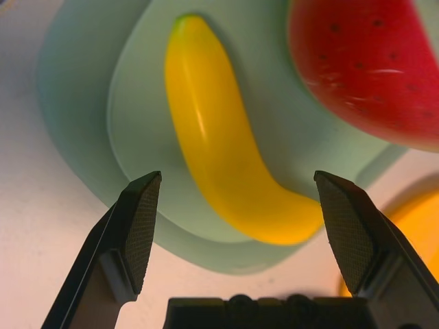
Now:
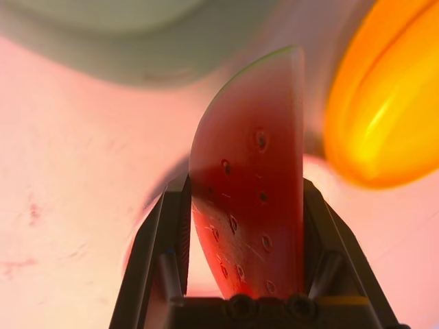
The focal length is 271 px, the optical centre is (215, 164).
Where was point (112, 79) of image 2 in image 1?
[202, 260]
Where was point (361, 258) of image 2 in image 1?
on the gripper
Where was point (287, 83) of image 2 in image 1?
out of view
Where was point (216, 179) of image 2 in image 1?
out of view
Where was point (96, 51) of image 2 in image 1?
[199, 242]
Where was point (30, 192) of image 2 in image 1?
out of view
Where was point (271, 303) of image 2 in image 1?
on the gripper
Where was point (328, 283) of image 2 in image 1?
on the gripper
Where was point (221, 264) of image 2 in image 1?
out of view
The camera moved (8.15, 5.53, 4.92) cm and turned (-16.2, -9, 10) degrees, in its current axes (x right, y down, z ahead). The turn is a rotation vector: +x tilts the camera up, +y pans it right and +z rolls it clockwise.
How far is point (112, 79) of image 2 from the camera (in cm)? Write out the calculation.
Same point in image 1: (202, 260)
Lens distortion: small
With the camera's turn undone = (202, 260) rotated by (16.2, 9, -10) degrees = (254, 177)
Parallax in x = 254 - 112 = 142 px
Pixels from centre = 254 - 215 = 39 px
Depth = (focal length × move right - pixels from centre × move ahead) / parallax = (271 × 8.15 - 39 × 4.92) / 142 = (2208.65 - 191.88) / 142 = 2016.77 / 142 = 14.2 cm
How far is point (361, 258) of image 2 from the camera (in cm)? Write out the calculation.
Same point in image 1: it moves with the camera, so can't triangulate
Depth by eye ≈ 7.8 cm
